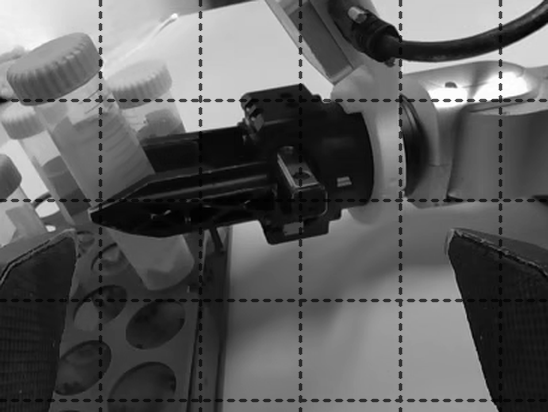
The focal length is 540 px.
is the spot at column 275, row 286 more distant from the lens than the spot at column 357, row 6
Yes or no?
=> Yes
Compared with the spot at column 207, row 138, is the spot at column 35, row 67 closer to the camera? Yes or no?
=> Yes
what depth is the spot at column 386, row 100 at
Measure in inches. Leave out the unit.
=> 8.1
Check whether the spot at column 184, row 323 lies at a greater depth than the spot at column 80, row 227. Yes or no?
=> No
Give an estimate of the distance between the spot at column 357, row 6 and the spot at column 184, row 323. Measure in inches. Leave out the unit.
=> 5.5
